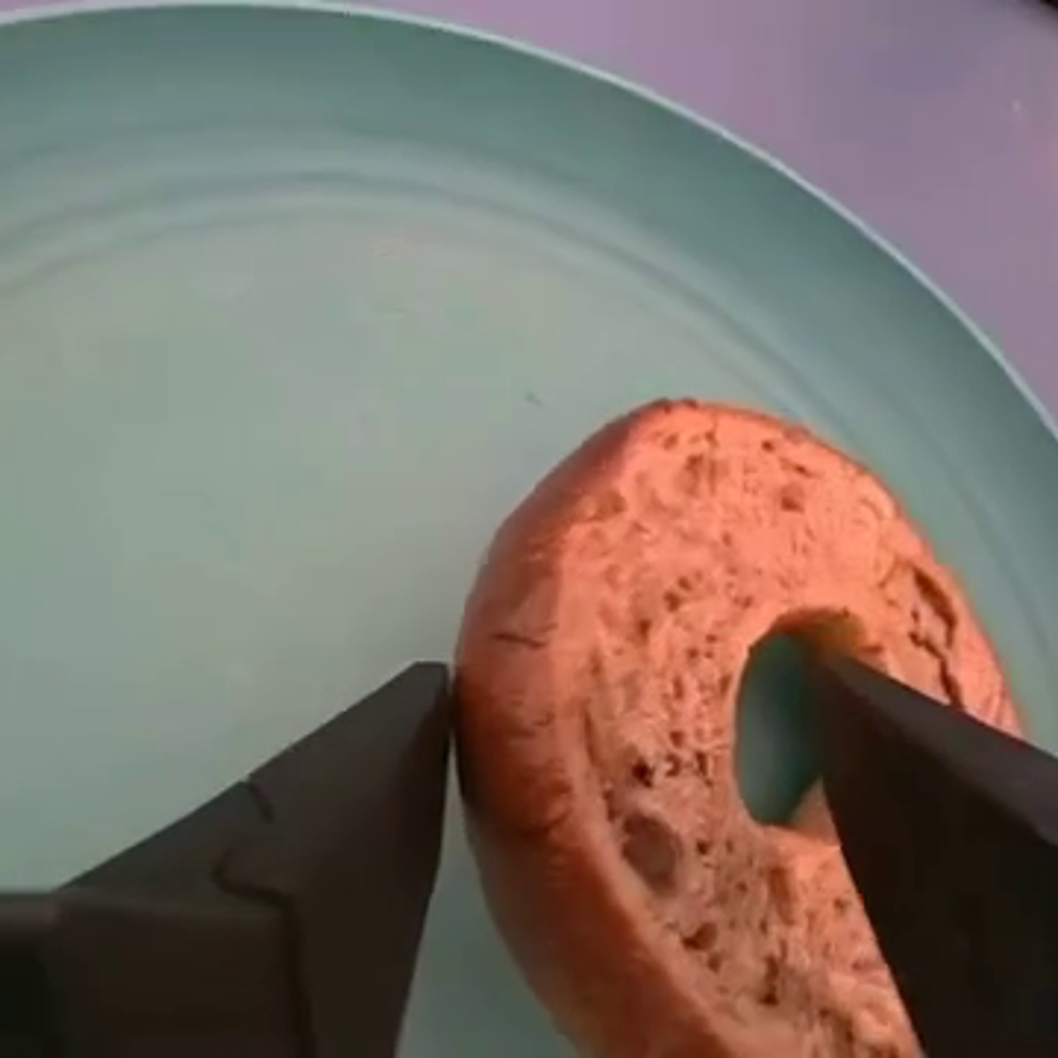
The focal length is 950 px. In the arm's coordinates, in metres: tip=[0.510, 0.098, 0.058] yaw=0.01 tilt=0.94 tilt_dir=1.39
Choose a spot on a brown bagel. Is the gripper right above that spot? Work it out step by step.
Brown bagel: at (697, 747)
Where the gripper would land: (632, 691)
Error right in the picture ≈ 0.005 m
Error up in the picture ≈ -0.008 m
Picture right, in the arm's axes = (cos(yaw), sin(yaw)) = (cos(0.01), sin(0.01)) = (1.000, 0.010)
Picture up, in the arm's axes = (-sin(yaw), cos(yaw)) = (-0.010, 1.000)
Move = error right · picture right + error up · picture up = 0.005 · (1.000, 0.010) + (-0.008) · (-0.010, 1.000) = (0.005, -0.008) m
Target = tip + move = (0.510, 0.098) + (0.005, -0.008) = (0.515, 0.090) m
Length of the move = √(0.005² + (-0.008)²) = 0.009 m
Lined up (within 0.02 m)? 0.009 < 0.02, so yes
